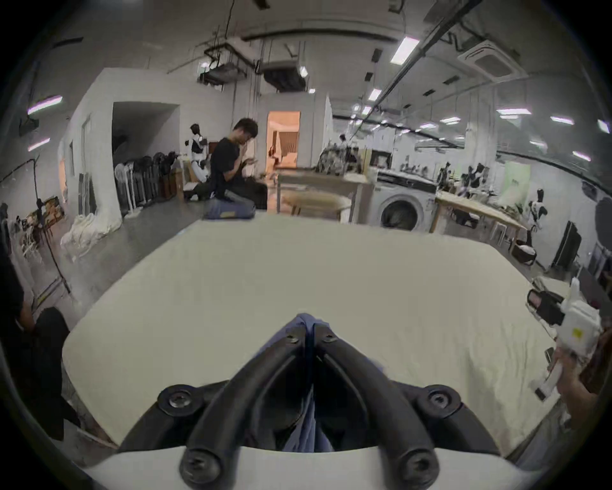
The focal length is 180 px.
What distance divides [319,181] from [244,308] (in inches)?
53.44

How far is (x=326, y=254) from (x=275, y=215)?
45.1 centimetres

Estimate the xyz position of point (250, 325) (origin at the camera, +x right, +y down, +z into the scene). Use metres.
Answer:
(-0.130, 0.185, 0.382)

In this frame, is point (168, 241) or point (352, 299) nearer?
point (352, 299)

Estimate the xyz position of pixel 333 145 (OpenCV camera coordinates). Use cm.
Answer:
(25.7, -92.6, 152.0)

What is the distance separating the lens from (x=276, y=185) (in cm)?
171.8

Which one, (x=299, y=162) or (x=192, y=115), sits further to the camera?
(x=299, y=162)

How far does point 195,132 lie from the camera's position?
2.628m

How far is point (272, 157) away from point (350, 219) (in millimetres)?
5483

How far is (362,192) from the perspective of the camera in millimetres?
1634

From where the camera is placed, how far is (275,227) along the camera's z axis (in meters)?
0.850

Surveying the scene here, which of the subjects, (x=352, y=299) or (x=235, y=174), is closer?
(x=352, y=299)

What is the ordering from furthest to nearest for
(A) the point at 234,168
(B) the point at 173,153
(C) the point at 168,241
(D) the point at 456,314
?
1. (B) the point at 173,153
2. (A) the point at 234,168
3. (C) the point at 168,241
4. (D) the point at 456,314

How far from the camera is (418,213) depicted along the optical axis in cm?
142.3

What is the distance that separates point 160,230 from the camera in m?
2.145

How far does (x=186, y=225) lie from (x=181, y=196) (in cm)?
201.7

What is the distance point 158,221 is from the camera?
7.807ft

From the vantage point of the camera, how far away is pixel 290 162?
615.3 centimetres

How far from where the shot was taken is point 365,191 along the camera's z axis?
1.562m

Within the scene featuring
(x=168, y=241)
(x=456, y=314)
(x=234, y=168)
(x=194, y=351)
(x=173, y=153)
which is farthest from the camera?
(x=173, y=153)

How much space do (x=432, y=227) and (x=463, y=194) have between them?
12.585ft

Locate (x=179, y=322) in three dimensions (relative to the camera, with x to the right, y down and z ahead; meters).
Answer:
(-0.308, 0.188, 0.347)

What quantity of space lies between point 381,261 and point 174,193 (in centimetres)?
480.7
